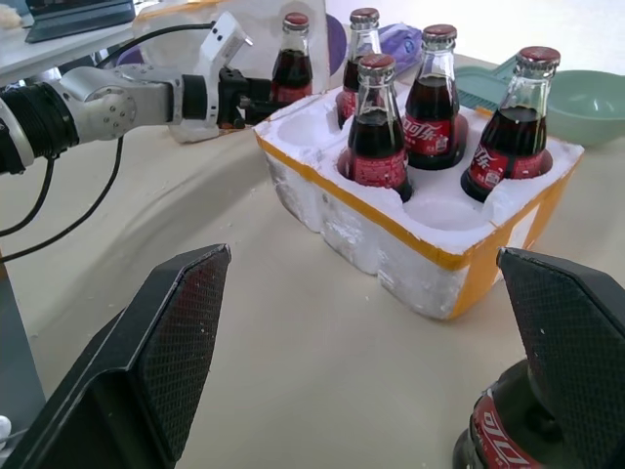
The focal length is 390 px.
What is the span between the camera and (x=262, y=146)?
383mm

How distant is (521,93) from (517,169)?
5.4 cm

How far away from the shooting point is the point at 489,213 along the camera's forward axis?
28.2 cm

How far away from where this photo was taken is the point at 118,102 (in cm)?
35.8

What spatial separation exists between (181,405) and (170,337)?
1.4cm

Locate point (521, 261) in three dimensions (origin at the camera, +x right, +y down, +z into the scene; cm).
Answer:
(5.1, 0.7, 9.1)

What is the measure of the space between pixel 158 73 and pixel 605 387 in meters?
0.433

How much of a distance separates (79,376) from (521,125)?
304 millimetres

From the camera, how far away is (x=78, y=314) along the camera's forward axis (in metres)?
0.381

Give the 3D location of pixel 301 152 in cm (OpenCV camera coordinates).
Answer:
(-0.6, -7.2, 34.3)

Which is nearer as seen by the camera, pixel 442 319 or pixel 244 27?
pixel 442 319

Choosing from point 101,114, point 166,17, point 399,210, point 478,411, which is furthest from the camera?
point 166,17

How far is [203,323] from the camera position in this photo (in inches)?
3.19

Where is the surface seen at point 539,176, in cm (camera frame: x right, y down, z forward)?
(17.8, -4.4, 29.4)

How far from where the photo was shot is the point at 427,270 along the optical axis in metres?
0.273

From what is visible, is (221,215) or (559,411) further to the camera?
(221,215)

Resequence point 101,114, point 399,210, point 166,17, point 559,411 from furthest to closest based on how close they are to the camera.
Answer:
point 166,17
point 101,114
point 399,210
point 559,411

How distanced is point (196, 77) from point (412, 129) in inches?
9.44

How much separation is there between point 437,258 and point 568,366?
18.7 cm

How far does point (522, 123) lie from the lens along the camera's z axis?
0.274 m

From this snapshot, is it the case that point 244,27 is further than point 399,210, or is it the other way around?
point 244,27

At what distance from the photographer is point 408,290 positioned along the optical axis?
0.312m

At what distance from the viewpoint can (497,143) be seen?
0.287 meters
